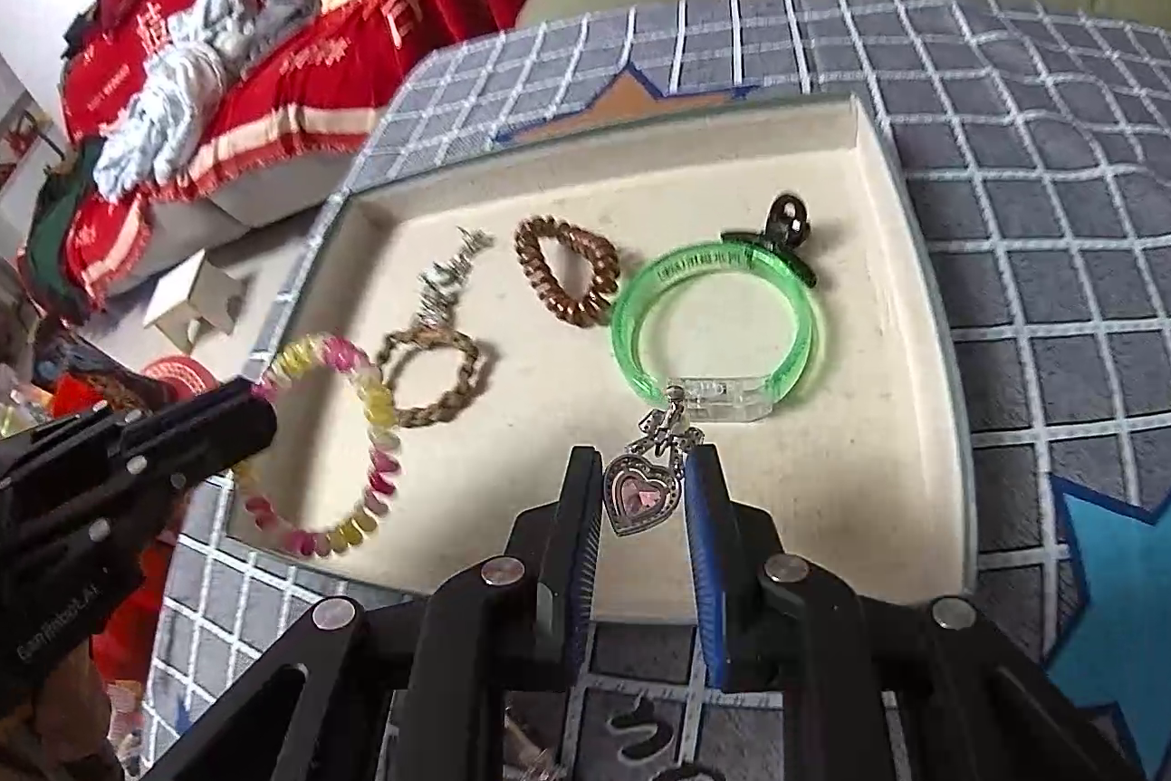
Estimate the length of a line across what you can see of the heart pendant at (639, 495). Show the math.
True size ≈ 1.8 cm
Edges: (618, 456), (655, 524)
Apparent size = √((655 − 618)² + (524 − 456)²) = 77 px
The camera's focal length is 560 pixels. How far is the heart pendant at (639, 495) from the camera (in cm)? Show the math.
Distance from the camera = focal length × true size ÷ apparent size = 560 × 1.8 ÷ 77 = 13.1 cm
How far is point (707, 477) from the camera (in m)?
0.11
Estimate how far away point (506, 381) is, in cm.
23.0
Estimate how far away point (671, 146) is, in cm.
26.1
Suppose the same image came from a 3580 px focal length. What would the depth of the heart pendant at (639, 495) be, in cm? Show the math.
Distance from the camera = focal length × true size ÷ apparent size = 3580 × 1.8 ÷ 77 = 83.7 cm
